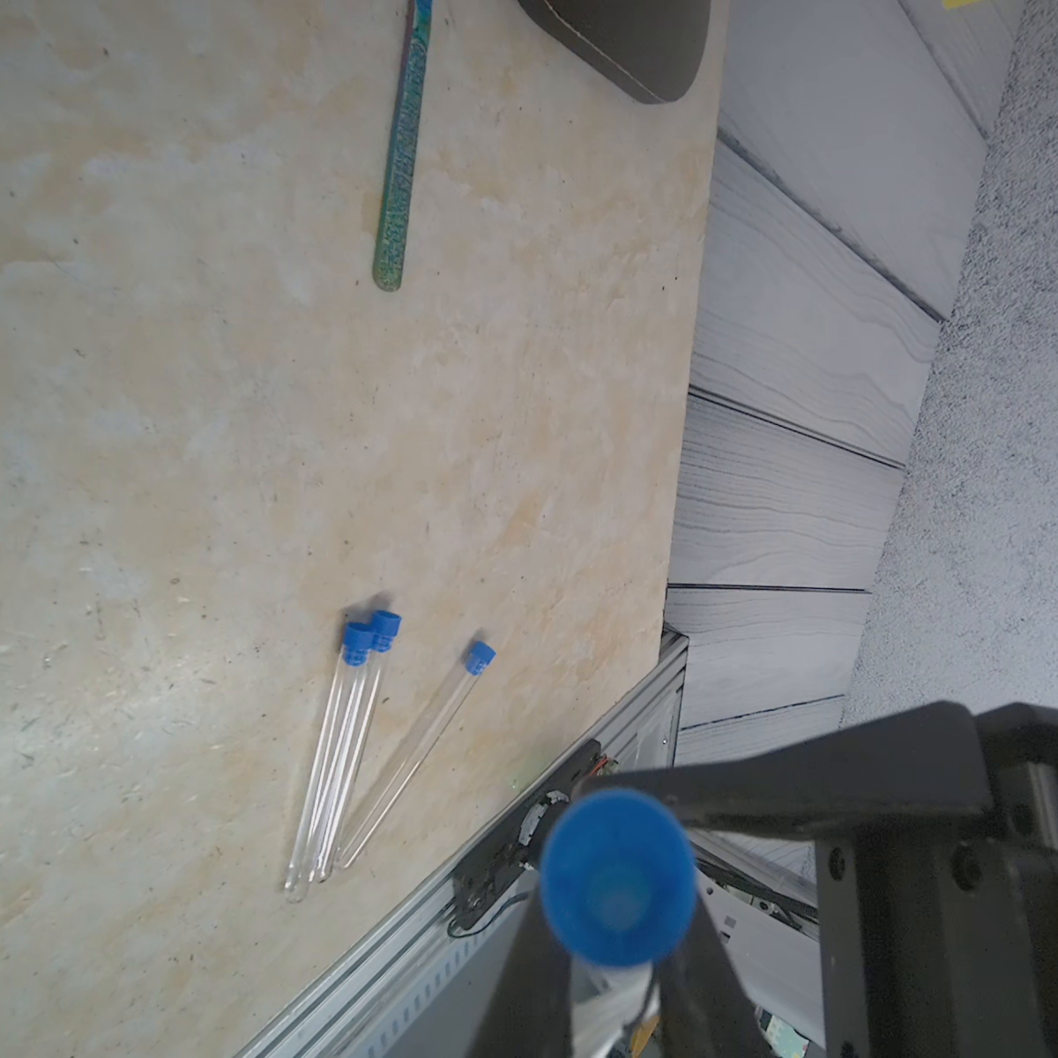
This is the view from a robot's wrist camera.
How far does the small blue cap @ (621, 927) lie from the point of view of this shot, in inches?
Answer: 2.8
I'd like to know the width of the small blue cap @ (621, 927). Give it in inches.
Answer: 0.7
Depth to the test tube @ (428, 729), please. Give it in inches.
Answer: 16.2
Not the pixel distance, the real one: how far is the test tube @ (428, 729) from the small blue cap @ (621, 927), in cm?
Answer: 36.9
